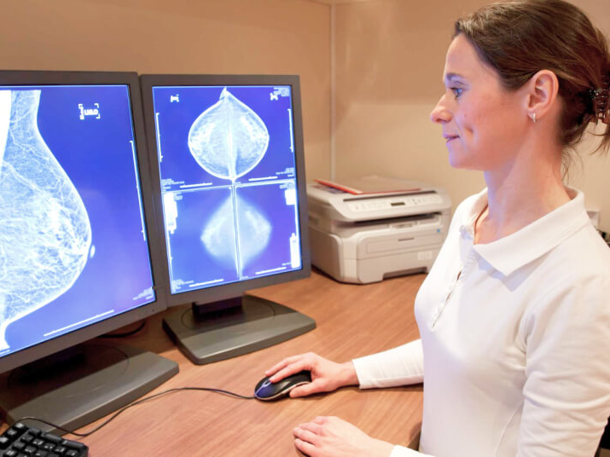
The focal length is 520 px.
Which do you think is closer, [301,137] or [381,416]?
[381,416]

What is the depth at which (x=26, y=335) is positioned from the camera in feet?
3.11

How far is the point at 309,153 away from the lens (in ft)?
6.81

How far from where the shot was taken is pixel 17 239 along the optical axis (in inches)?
36.5

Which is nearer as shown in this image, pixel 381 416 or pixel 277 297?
pixel 381 416

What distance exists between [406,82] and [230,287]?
1100 millimetres

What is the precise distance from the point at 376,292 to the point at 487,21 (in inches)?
35.9

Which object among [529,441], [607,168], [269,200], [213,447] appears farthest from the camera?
[607,168]

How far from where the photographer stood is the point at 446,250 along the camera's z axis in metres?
1.02

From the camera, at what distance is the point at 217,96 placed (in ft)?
4.03

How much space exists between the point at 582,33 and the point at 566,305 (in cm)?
41

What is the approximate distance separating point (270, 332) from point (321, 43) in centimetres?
127

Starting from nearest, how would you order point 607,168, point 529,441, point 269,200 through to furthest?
point 529,441 → point 269,200 → point 607,168

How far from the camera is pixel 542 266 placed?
2.50 feet

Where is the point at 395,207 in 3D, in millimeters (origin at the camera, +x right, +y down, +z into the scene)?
(283, -66, 1627)

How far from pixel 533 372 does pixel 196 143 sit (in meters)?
0.86

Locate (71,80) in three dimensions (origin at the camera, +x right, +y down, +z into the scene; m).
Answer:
(-0.44, -0.28, 0.98)

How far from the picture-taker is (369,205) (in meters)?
1.61

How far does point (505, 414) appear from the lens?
80 cm

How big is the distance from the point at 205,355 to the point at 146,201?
0.37 metres

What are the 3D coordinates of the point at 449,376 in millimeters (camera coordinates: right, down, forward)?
(243, 249, 877)

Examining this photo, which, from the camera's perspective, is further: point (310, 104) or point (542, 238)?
point (310, 104)

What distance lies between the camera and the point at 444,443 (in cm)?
91
